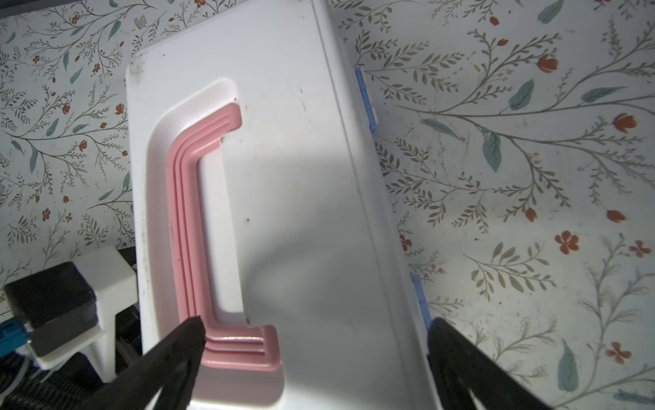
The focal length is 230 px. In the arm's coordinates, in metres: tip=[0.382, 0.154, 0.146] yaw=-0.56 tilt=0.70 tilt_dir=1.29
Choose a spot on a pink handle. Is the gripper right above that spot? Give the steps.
Pink handle: pixel (244, 347)
Where the gripper would land: (316, 326)
Gap right in the picture ≈ -0.036 m
Gap up in the picture ≈ -0.013 m
Picture right, in the arm's axes = (cos(yaw), sin(yaw)) = (cos(-0.56), sin(-0.56)) = (0.847, -0.531)
Picture up, in the arm's axes = (-sin(yaw), cos(yaw)) = (0.531, 0.847)
Move = gap right * picture right + gap up * picture up = -0.036 * (0.847, -0.531) + (-0.013) * (0.531, 0.847) = (-0.037, 0.008) m
Target = tip + move = (0.382, 0.154) + (-0.037, 0.008) = (0.345, 0.162) m
Length of the move = sqrt((-0.037)^2 + 0.008^2) = 0.038 m
Lined up (within 0.02 m)? 0.038 >= 0.02, so no
